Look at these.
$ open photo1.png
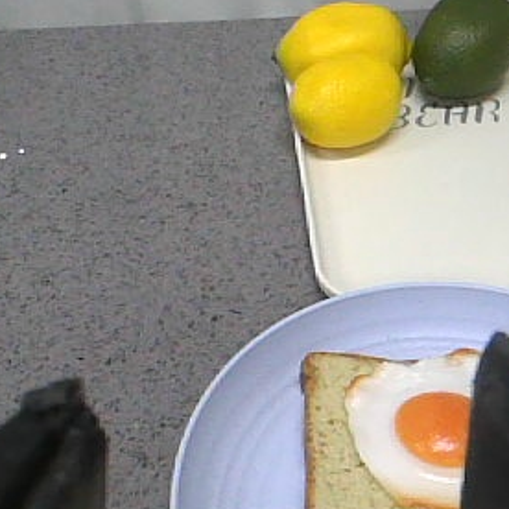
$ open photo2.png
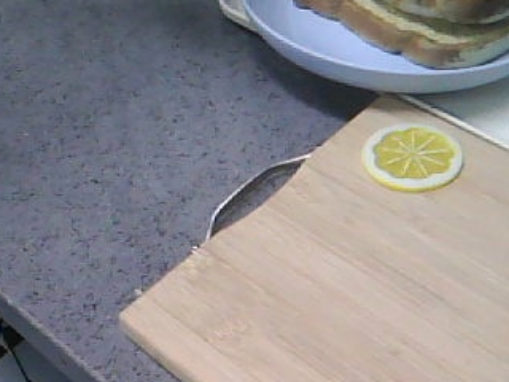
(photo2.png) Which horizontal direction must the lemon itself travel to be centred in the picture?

Left

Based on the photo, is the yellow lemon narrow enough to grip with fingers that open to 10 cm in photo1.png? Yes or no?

Yes

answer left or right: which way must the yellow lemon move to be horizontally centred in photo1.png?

Left

